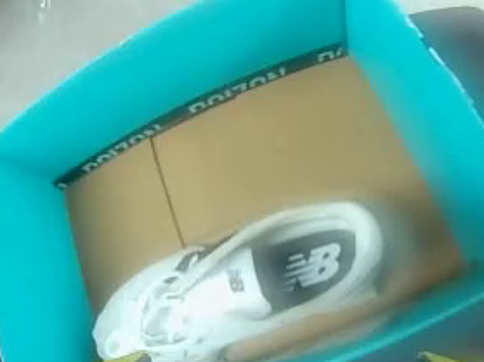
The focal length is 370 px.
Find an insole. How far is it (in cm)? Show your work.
Location: (297, 269)
Endpoints: (300, 235), (315, 296)
Size in pixels = √((315 − 300)² + (296 − 235)²) = 63 px
True size ≈ 5.1 cm
Depth = focal length × true size / size in pixels = 370 × 5.1 / 63 = 30.0 cm
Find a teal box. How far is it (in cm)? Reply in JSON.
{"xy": [318, 4], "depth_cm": 29.5}
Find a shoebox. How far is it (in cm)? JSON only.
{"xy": [290, 90], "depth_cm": 38.4}
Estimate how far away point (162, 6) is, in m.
1.446
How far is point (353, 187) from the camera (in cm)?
35.6
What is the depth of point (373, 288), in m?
0.330
